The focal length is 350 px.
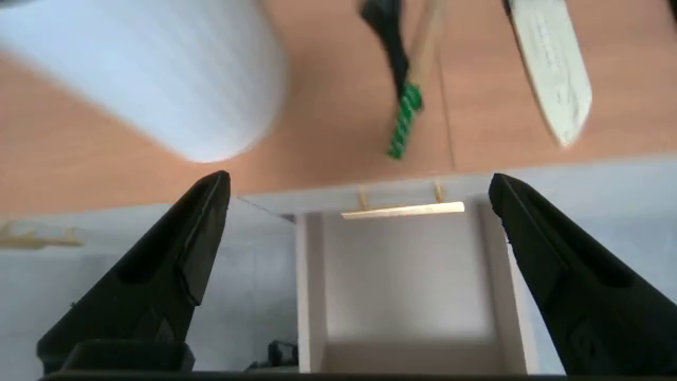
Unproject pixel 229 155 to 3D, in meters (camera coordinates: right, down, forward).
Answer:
(-0.105, -0.034, 0.336)

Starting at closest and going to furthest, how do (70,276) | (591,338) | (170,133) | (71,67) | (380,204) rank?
(591,338)
(71,67)
(170,133)
(380,204)
(70,276)

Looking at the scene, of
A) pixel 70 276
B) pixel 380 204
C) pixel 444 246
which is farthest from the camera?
pixel 70 276

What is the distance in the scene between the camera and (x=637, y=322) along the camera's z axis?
65 millimetres

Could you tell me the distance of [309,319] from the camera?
0.596 metres

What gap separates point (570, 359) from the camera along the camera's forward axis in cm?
8.3

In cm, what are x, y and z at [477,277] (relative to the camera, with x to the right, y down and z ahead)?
(27.8, 17.5, 68.4)

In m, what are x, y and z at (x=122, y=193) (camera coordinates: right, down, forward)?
(-0.231, 0.004, 0.369)

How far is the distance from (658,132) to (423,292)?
0.484 meters

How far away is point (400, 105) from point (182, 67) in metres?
0.195

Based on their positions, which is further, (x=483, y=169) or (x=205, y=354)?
(x=205, y=354)

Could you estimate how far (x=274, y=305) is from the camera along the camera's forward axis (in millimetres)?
1096

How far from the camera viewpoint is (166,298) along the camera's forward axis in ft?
0.260

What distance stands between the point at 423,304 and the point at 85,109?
2.094ft

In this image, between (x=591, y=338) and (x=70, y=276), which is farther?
(x=70, y=276)

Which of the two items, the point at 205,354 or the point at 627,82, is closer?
the point at 627,82

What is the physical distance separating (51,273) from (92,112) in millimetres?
915

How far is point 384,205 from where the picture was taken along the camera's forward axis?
0.451 meters

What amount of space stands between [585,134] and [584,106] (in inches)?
1.01

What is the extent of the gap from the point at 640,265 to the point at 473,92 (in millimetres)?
982

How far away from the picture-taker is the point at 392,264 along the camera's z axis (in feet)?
2.367

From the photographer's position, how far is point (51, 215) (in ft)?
1.247

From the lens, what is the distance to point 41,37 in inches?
6.76
